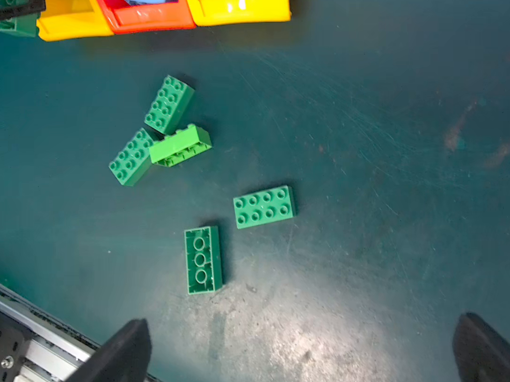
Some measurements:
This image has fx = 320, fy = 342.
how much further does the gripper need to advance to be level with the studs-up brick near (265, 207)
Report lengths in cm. 21.9 cm from the fingertips.
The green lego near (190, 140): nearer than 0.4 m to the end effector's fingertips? Yes
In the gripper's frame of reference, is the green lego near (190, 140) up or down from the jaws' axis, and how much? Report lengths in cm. The gripper's vertical error to the green lego near (190, 140), expressed in its own frame, is 5.7 cm down.
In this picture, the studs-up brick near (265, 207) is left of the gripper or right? I'd say left.
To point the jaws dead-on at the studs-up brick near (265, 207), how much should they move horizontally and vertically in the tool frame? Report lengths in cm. Shift 2.2 cm to the left and 10.8 cm down.
